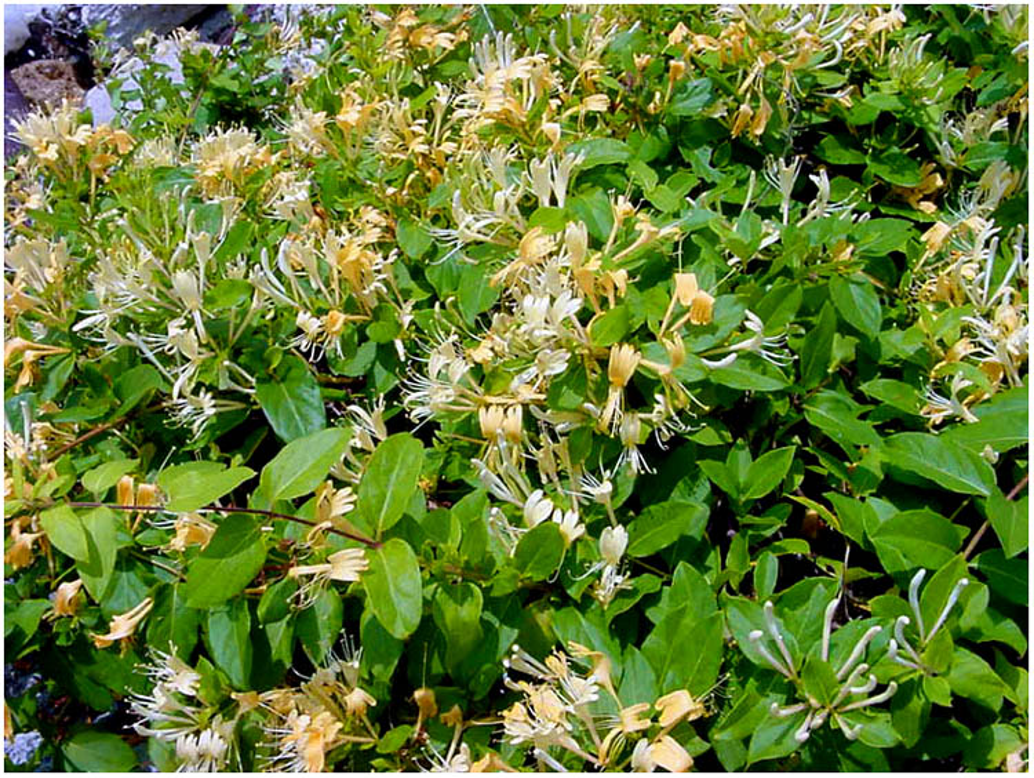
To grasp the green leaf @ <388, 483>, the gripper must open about 2.7 cm.
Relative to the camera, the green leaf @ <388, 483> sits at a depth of 68.5 cm.
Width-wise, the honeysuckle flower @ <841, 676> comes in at 7.0 cm.
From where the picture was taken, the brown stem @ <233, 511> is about 65.7 cm away.
